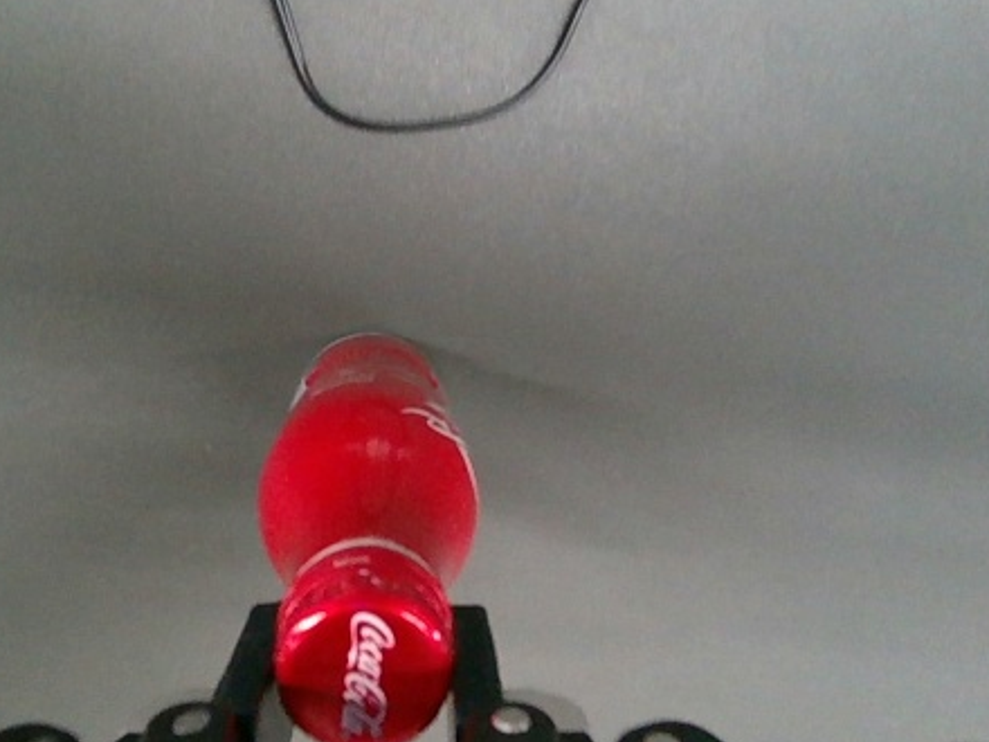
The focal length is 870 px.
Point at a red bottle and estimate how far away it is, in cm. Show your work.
Position in the image: (369, 489)
Endpoints: (270, 553), (474, 533)
Apparent span = sqrt((474 - 270)**2 + (553 - 533)**2) = 205 px
Physical span ~ 4.2 cm
Depth = focal length * physical span / apparent span = 870 * 4.2 / 205 = 17.8 cm
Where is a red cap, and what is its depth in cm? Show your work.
Position in the image: (365, 619)
Endpoints: (277, 646), (452, 646)
Apparent span = 452 - 277 = 175 px
Physical span ~ 2.6 cm
Depth = focal length * physical span / apparent span = 870 * 2.6 / 175 = 12.9 cm
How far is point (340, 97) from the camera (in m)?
0.288
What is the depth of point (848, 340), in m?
0.320
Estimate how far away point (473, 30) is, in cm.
28.9
